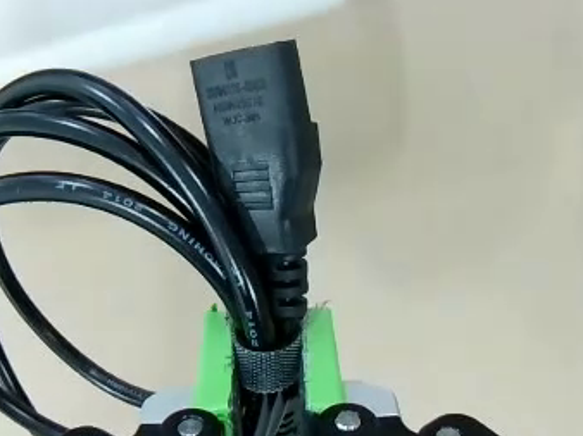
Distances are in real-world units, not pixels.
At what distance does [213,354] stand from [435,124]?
0.966ft

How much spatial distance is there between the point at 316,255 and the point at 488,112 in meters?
0.146

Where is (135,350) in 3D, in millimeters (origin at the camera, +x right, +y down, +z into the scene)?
(-114, 98, 443)

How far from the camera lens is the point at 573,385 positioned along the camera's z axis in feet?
1.255

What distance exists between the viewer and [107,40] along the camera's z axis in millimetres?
310

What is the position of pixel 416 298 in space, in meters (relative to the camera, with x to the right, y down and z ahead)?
(0.081, 0.053, 0.400)

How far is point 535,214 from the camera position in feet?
1.249

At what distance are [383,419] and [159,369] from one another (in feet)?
1.156

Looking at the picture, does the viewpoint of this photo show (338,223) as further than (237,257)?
Yes

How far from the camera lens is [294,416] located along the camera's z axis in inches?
5.75

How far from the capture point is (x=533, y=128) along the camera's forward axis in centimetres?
37.7

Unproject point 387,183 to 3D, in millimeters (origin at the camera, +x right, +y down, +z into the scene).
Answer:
(62, -22, 399)

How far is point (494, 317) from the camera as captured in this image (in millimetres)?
391

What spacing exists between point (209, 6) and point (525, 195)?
22.7 cm

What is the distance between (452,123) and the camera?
387 millimetres

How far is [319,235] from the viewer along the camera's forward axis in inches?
16.11

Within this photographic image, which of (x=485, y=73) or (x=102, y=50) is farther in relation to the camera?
(x=485, y=73)

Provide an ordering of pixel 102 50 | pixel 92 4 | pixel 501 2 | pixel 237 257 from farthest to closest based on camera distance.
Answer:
pixel 92 4 > pixel 501 2 > pixel 102 50 > pixel 237 257

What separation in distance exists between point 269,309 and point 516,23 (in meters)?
0.317

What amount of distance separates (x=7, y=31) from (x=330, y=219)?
28.5cm

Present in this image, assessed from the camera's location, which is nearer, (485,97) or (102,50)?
(102,50)

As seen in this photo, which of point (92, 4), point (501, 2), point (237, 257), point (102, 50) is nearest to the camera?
point (237, 257)

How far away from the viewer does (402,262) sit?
0.400m
